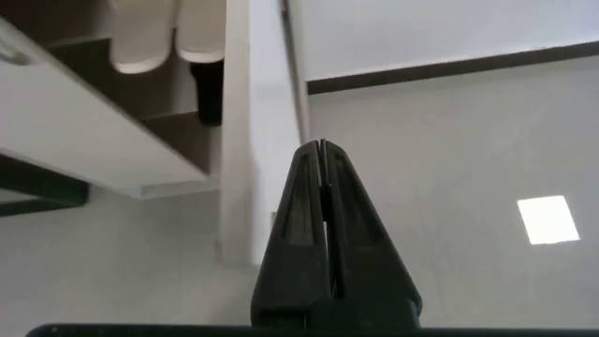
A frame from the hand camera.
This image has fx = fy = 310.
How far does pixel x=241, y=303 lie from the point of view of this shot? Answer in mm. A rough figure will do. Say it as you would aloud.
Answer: nine hundred three millimetres
